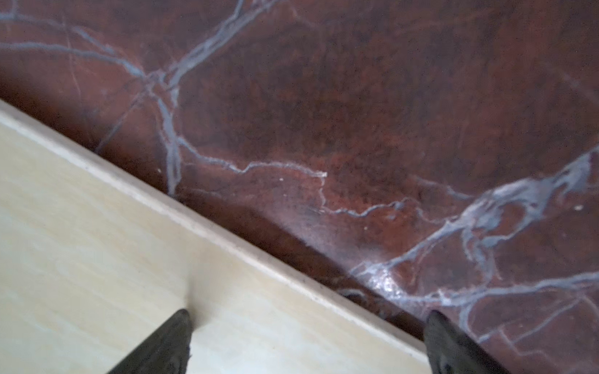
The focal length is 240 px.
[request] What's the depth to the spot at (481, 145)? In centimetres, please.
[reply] about 8.4cm
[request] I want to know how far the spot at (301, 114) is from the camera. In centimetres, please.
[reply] about 8.8cm
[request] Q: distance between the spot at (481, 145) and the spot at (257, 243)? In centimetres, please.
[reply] about 9.3cm
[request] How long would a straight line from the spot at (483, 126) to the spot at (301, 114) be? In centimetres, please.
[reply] about 6.3cm
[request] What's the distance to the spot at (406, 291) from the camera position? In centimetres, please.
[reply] about 10.6cm
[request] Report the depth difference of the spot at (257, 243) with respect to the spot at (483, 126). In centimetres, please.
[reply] about 2.5cm
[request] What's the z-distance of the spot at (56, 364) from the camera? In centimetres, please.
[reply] about 13.8cm
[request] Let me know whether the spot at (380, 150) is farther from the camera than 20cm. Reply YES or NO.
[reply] NO
